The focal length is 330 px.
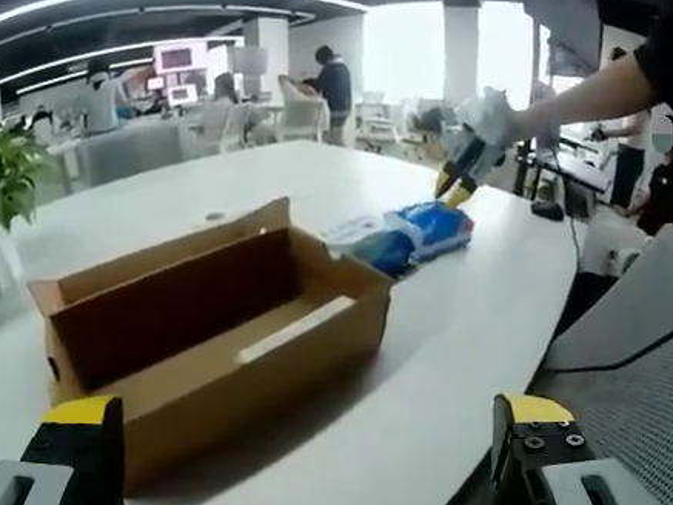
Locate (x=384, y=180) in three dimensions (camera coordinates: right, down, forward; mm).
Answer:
(129, -191, 855)

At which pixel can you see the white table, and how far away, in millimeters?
(413,411), 263 millimeters

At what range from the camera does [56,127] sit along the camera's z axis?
3656 millimetres

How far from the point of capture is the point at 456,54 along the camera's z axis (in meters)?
4.251

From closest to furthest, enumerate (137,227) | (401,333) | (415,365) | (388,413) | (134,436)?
(134,436) < (388,413) < (415,365) < (401,333) < (137,227)

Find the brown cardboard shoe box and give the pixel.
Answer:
(213,319)

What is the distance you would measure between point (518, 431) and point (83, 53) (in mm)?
7212

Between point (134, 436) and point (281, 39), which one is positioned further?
point (281, 39)

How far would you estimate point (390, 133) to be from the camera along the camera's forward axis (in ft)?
13.551

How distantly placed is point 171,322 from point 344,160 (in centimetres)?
85.2

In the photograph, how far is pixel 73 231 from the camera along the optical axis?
565mm

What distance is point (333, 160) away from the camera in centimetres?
104.3

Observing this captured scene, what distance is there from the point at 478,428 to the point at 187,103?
3.719 m

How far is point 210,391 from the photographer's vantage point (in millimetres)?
183

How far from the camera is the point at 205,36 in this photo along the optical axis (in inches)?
212.90

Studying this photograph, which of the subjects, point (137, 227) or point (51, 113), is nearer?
point (137, 227)

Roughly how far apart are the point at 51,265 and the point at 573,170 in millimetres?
1344

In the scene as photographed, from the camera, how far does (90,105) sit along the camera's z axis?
186.9cm

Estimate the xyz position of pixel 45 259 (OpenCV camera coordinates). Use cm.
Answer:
(-57.0, 1.0, 45.3)
